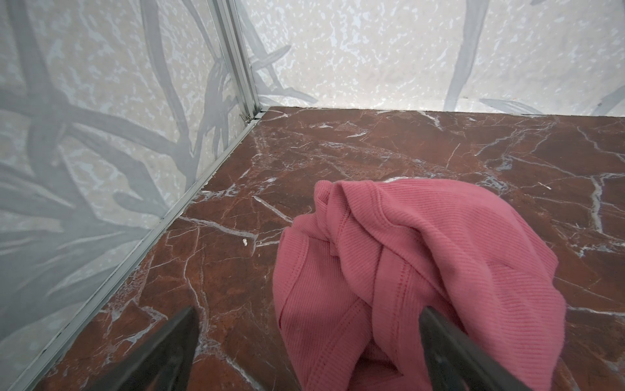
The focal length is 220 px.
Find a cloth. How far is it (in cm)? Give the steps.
Position in the image: (422, 270)
Edges: (273, 284), (553, 284)
Span in the image = 553 - 273 = 280 px
Physical span ≈ 16.0 cm
Distance = focal length * physical span / span in the image = 220 * 16.0 / 280 = 12.6 cm
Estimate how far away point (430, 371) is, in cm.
8.6
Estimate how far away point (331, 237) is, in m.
0.165
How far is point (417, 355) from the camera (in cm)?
10.9
